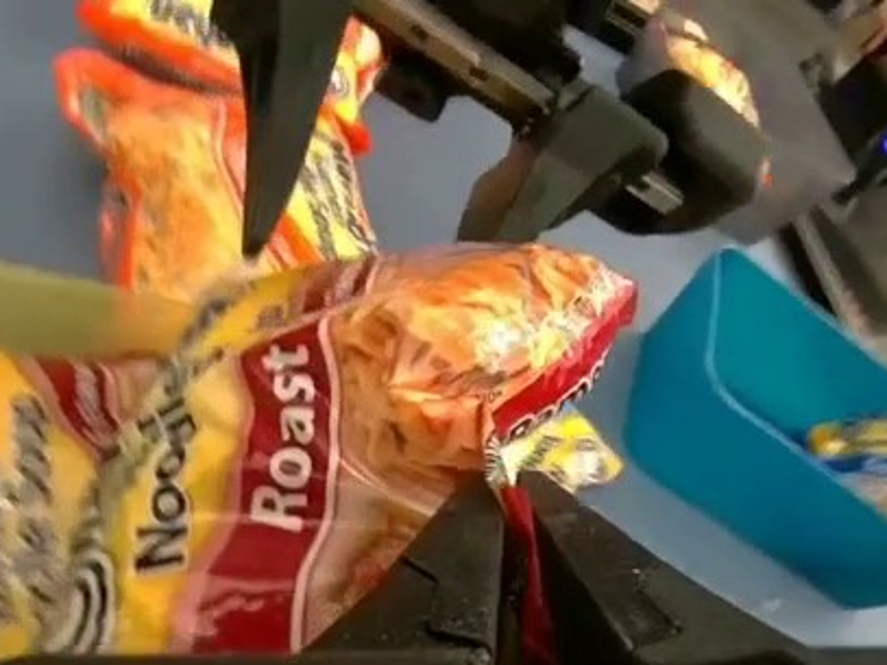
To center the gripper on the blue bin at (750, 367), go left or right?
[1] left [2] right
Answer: 2
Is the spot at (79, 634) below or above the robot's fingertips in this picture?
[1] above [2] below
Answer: 2
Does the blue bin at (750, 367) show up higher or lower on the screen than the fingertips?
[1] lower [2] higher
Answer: 2
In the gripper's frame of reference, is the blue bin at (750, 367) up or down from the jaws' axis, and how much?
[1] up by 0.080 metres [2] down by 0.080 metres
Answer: 2
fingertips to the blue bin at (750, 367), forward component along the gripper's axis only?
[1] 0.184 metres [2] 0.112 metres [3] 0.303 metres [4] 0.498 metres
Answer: 3
